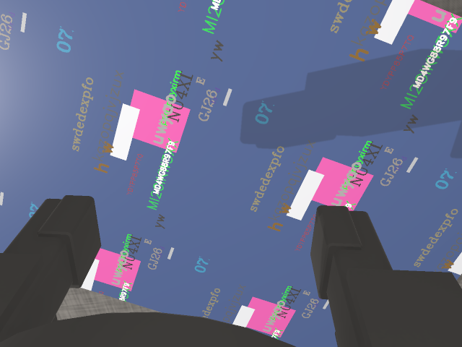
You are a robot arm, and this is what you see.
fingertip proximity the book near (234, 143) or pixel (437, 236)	The book near (234, 143).
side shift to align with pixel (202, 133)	Left: 5 millimeters.
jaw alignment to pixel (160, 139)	Left: 22 millimeters and up: 6 millimeters.
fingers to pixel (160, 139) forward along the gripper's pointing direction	50 millimeters.
